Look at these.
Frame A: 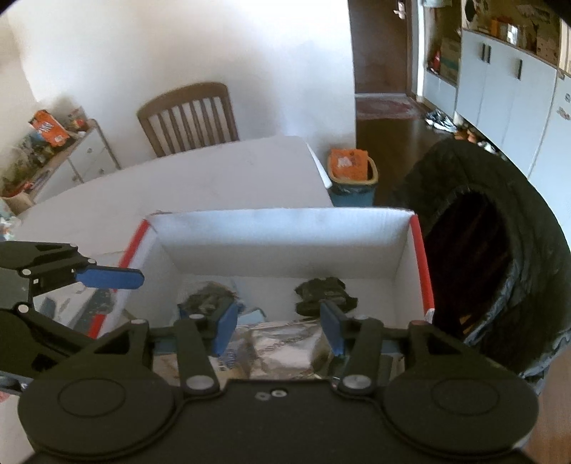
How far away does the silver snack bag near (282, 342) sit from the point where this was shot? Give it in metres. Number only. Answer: 0.195
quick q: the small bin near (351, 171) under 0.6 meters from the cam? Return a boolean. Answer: False
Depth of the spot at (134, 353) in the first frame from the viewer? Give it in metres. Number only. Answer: 0.064
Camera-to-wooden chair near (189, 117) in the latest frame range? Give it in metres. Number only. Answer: 1.111
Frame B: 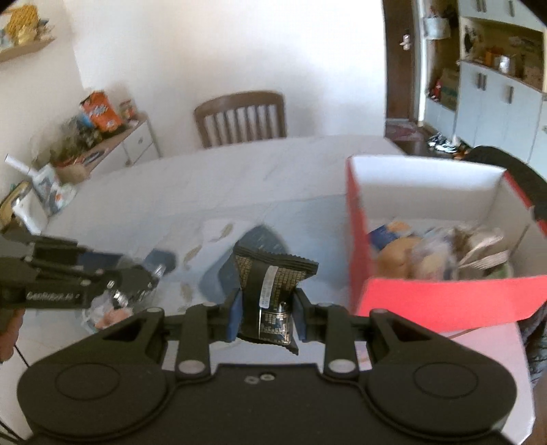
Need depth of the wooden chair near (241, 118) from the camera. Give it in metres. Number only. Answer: 1.220
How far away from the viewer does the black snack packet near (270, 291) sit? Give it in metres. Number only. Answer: 0.136
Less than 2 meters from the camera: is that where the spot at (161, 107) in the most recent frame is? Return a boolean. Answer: True
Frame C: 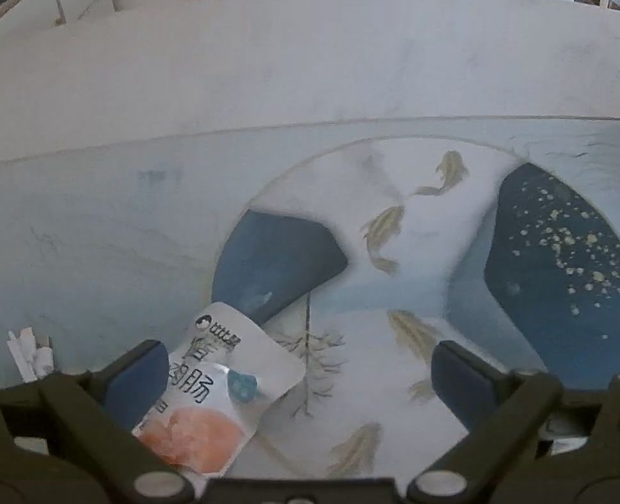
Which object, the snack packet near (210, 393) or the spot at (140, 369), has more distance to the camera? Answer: snack packet near (210, 393)
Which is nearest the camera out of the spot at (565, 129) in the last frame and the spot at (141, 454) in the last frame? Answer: spot at (141, 454) in the last frame
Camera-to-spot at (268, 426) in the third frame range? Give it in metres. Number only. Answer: 0.202
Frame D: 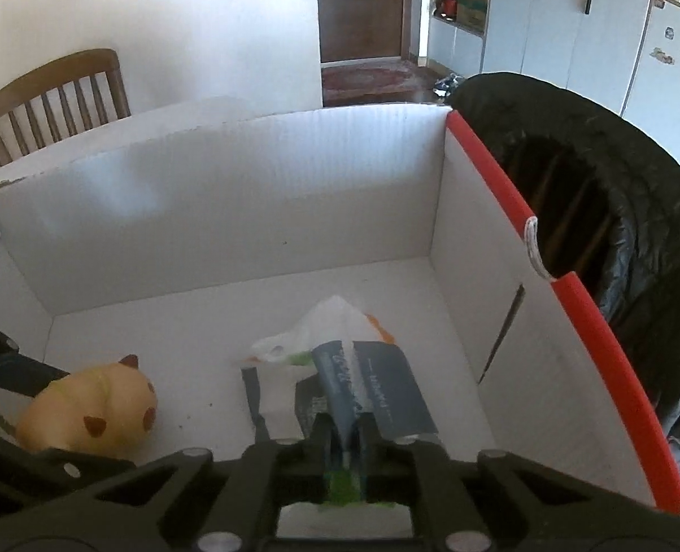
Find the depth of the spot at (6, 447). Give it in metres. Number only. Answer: 0.091
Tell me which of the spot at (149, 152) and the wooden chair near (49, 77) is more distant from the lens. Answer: wooden chair near (49, 77)
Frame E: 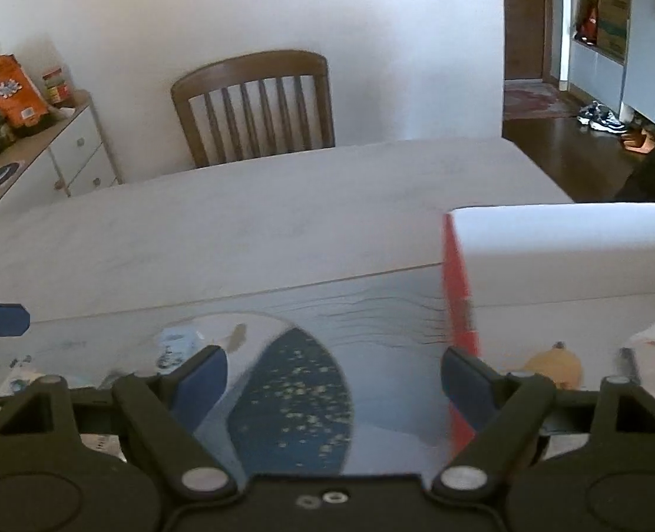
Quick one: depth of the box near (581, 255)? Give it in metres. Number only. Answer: 0.340
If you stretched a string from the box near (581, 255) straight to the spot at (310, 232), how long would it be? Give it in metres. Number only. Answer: 0.302
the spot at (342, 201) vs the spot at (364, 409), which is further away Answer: spot at (342, 201)
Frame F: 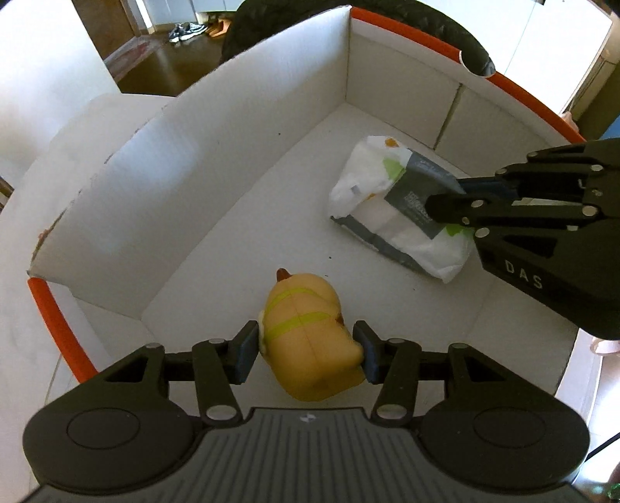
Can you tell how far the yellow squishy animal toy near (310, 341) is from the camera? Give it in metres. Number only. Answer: 0.118
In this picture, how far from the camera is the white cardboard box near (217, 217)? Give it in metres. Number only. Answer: 0.214
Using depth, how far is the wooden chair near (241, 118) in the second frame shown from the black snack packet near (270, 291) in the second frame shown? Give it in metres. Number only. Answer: 1.262
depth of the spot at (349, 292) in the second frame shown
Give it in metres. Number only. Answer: 0.303
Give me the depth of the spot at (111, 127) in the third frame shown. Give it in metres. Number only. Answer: 0.362
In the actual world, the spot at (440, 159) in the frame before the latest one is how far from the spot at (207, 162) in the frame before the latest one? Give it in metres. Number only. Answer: 0.897
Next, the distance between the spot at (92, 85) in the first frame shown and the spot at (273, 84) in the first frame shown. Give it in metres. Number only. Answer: 0.910
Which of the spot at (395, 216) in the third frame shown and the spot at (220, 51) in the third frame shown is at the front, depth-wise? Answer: spot at (395, 216) in the third frame shown
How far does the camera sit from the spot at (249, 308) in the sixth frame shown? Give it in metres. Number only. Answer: 0.195
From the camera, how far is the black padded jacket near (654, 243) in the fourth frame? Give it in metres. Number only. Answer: 0.314
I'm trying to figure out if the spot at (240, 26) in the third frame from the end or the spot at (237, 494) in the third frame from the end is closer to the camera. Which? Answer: spot at (237, 494) in the third frame from the end
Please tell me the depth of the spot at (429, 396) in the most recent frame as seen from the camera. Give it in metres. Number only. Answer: 0.168
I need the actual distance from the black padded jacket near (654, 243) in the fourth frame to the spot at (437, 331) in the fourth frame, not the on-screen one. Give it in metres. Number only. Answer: 0.260
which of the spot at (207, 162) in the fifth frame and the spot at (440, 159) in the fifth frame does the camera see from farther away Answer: spot at (207, 162) in the fifth frame
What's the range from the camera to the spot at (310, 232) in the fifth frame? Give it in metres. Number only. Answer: 0.516
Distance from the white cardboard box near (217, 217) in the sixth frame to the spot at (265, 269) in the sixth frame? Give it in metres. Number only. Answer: 0.056
